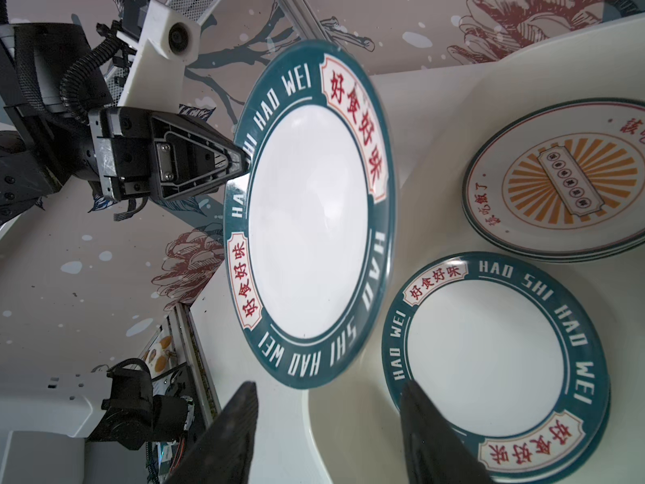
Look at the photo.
Question: Find a sunburst plate and give the pixel. If something is missing from the image, reply 'unknown'.
Answer: (579,179)

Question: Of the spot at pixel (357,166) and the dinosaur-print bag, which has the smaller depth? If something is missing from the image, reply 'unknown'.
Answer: unknown

